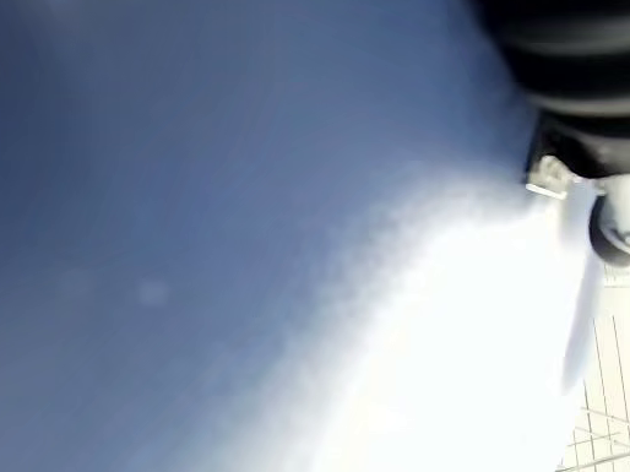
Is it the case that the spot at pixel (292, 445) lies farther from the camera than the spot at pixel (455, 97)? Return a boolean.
False

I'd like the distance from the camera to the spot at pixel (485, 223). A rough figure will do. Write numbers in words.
One hundred twenty-two millimetres

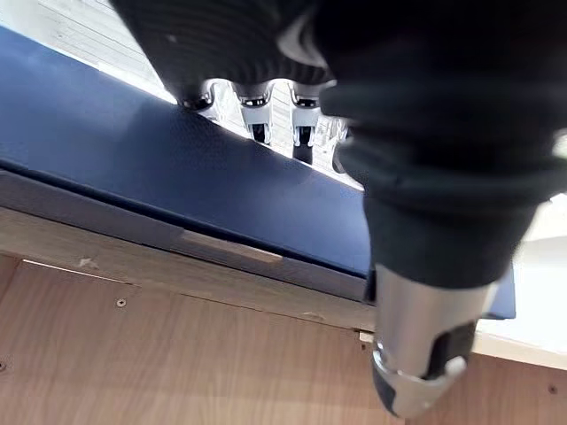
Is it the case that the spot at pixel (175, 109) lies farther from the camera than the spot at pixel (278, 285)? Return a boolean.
False

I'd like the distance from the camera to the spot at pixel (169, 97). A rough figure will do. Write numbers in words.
One hundred ten millimetres

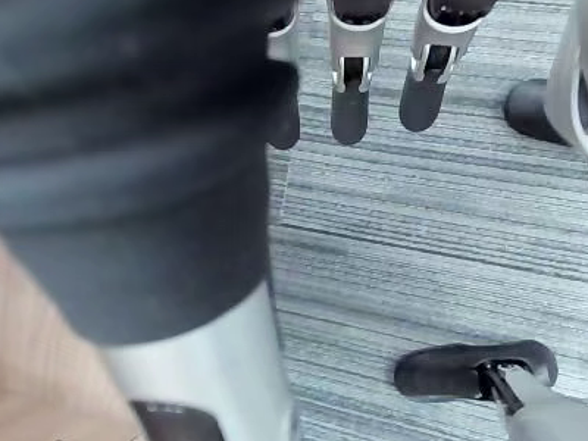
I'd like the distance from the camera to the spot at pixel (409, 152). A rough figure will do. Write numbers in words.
Five hundred sixty-nine millimetres

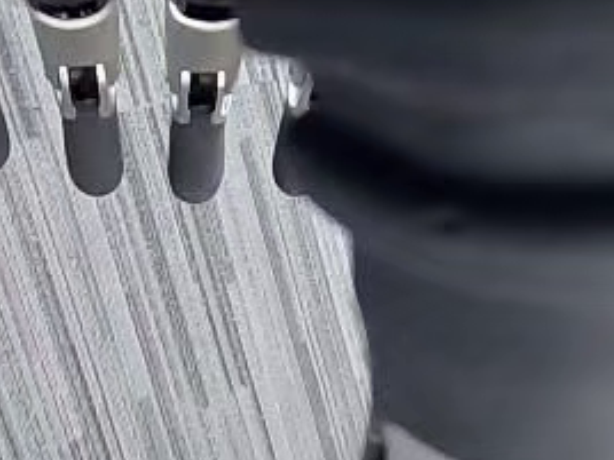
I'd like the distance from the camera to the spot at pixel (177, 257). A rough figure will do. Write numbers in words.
Eight hundred thirty-four millimetres

